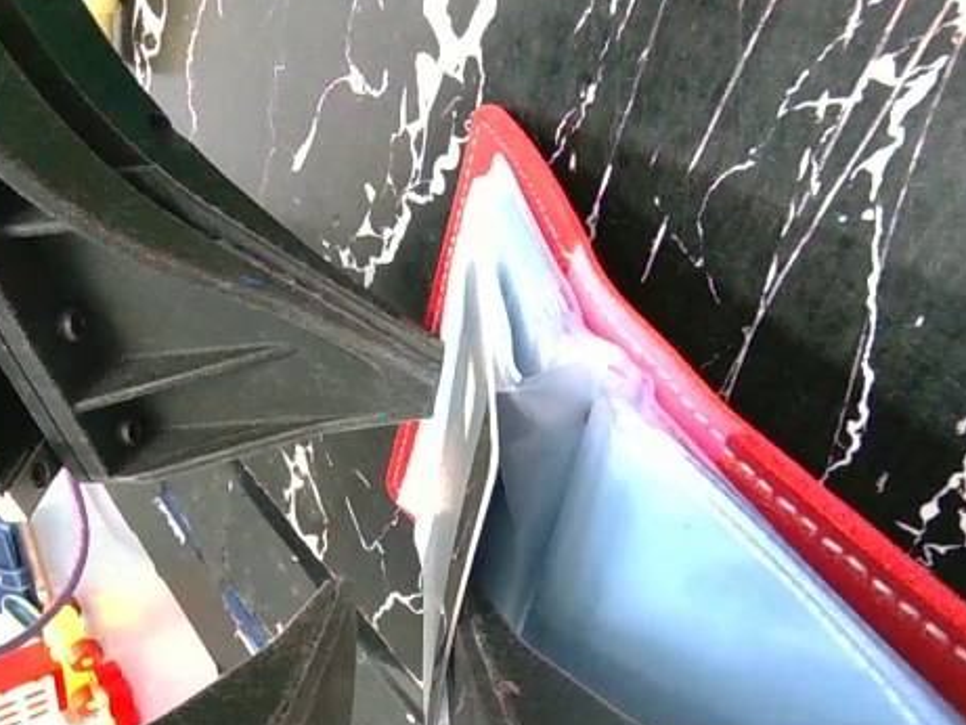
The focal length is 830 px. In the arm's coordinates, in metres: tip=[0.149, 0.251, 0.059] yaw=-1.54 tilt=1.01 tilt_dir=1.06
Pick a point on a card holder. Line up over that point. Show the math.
Card holder: at (665, 554)
Spot straight below the gripper: (579, 530)
Error right in the image ≈ 0.043 m
Error up in the image ≈ 0.023 m, after correcting for the viewing angle (in raw pixels, the point is below the landing spot)
Image right, in the arm's axes = (cos(yaw), sin(yaw)) = (cos(-1.54), sin(-1.54)) = (0.031, -1.000)
Image up, in the arm's axes = (-sin(yaw), cos(yaw)) = (1.000, 0.031)
Move = error right * image right + error up * image up = 0.043 * (0.031, -1.000) + 0.023 * (1.000, 0.031) = (0.024, -0.042) m
Goal = tip + move = (0.149, 0.251) + (0.024, -0.042) = (0.173, 0.209) m
Length of the move = sqrt(0.024^2 + (-0.042)^2) = 0.048 m
Already lined up (within 0.02 m)? 0.048 >= 0.02, so no
